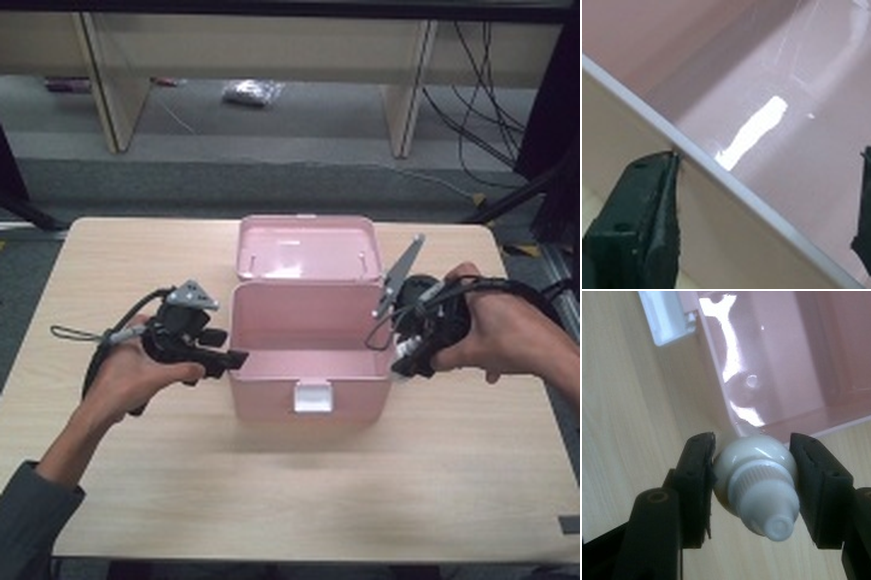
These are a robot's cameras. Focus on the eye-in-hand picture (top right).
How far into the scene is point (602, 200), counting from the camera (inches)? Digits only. 8.8
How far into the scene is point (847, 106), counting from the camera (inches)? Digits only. 10.2
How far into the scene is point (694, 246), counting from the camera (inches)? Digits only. 6.5
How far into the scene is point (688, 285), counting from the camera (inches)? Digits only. 8.2
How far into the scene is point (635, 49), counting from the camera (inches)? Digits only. 9.1
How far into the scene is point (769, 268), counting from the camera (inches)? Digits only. 4.4
